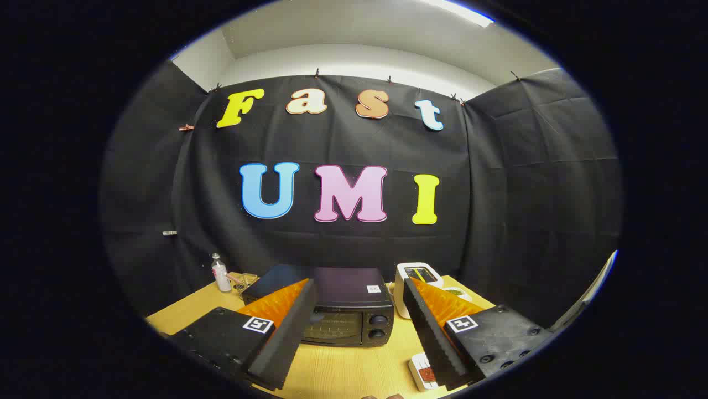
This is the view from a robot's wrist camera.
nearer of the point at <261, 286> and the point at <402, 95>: the point at <261, 286>
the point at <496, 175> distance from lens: 0.888 metres
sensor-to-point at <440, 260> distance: 0.953 metres
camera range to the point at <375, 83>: 0.915 metres
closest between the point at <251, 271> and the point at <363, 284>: the point at <363, 284>
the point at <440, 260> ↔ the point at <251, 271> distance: 1.047 metres
